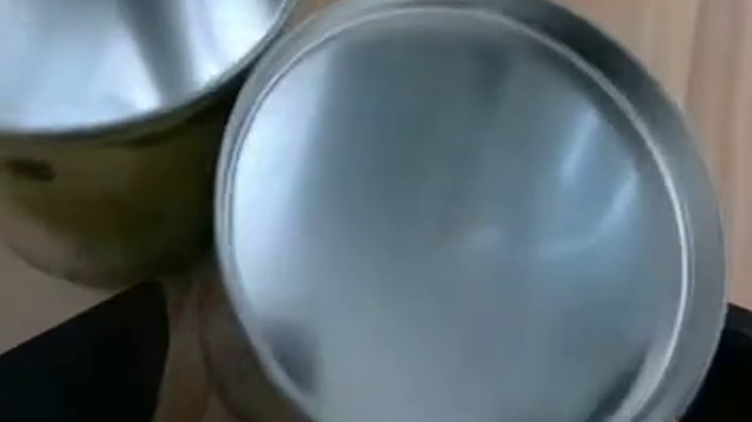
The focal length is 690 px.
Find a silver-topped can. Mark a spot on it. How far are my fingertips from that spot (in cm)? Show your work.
Where the fingertips would meet: at (418, 305), depth ~ 10.9 cm
Silver-topped can: at (465, 229), depth ~ 9.0 cm
Forward = object depth - fingertip depth = 9.0 - 10.9 = -1.9 cm
Right of the fingertips ~ 0.4 cm
Down from the fingertips ~ -1.3 cm
Straight-line distance = sqrt(forward**2 + right**2 + down**2) = sqrt((-1.9)**2 + 0.4**2 + (-1.3)**2) = 2.3 cm
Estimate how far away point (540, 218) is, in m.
0.092
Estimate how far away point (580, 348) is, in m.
0.088
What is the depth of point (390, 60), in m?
0.096
